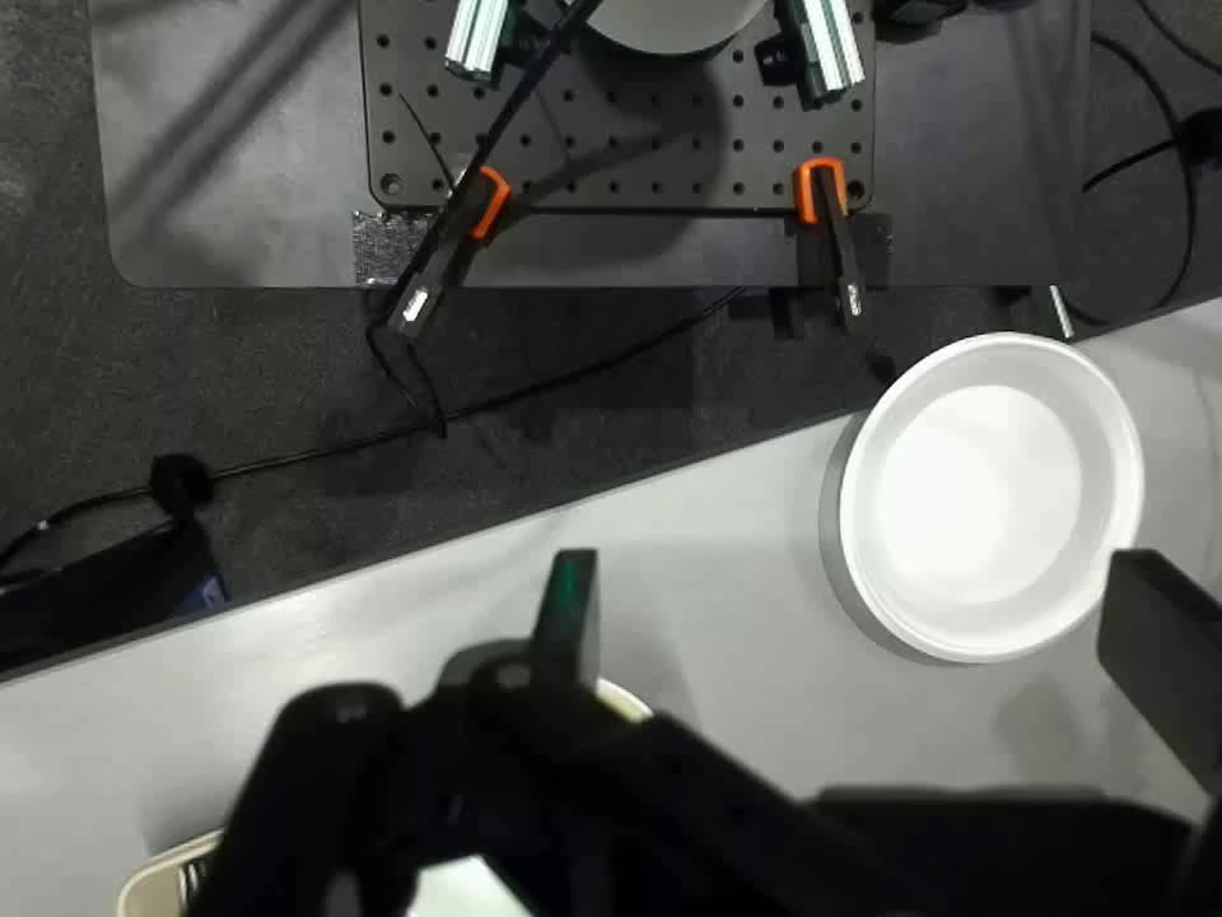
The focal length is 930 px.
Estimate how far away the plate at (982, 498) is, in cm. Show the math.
Real size ≈ 22.5 cm
Edges: (904, 644), (1075, 350)
Apparent size = sqrt((1075 - 904)^2 + (644 - 350)^2) = 340 px
Depth = focal length * real size / apparent size = 930 * 22.5 / 340 = 61.5 cm
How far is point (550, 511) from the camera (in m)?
0.593
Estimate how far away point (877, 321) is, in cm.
144.1
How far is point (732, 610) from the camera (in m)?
0.628
